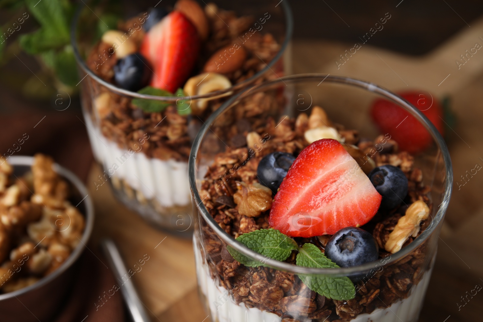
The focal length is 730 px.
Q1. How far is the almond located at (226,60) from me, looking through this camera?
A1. 27.6 cm.

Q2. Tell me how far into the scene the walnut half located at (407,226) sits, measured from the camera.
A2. 21.3 cm.

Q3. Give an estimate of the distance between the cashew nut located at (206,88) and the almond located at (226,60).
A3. 1.8 cm.

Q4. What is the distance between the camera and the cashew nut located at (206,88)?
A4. 26.5 cm.

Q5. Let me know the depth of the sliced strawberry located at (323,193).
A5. 21.6 cm.

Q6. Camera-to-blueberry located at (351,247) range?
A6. 20.4 cm.

